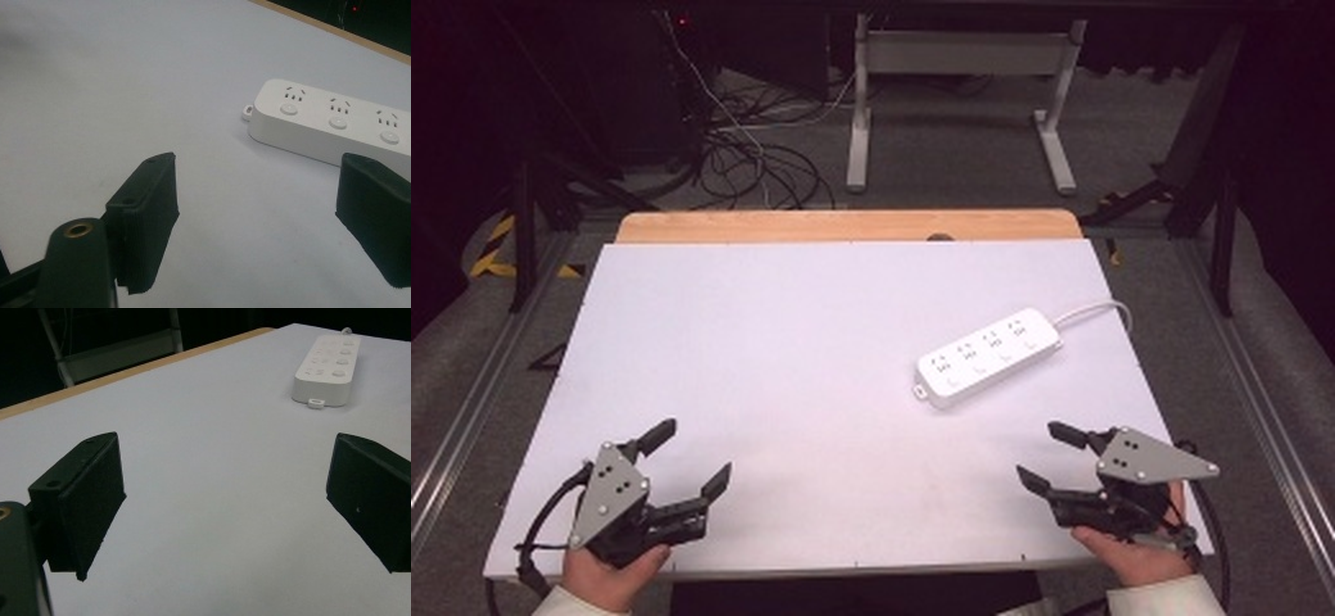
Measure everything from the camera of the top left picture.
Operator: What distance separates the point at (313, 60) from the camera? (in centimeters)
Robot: About 37.4 centimeters.
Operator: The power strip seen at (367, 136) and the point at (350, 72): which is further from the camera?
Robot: Probably the point at (350, 72).
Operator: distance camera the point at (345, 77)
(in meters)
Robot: Roughly 0.345 meters.
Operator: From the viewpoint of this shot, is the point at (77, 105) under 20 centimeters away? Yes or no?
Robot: No.
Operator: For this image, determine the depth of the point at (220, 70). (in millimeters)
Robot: About 344 millimeters from the camera.
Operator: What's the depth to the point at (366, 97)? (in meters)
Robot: Around 0.314 meters.
